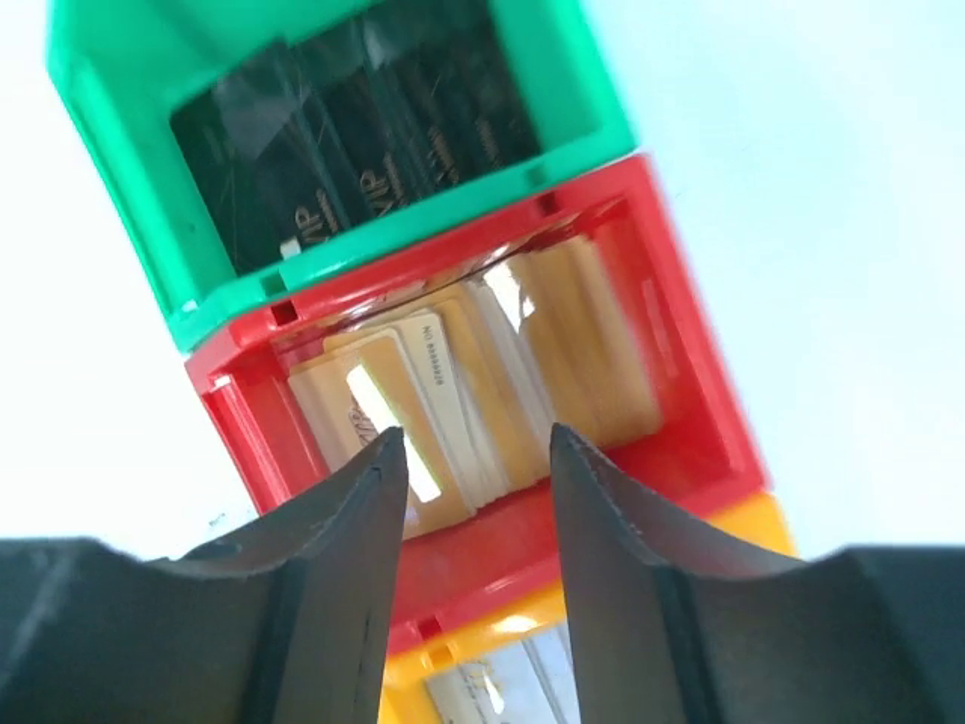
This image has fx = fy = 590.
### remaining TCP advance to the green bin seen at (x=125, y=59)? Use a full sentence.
In the pointing direction, the distance still to close between the jaws and the green bin seen at (x=125, y=59) is 14.6 centimeters.

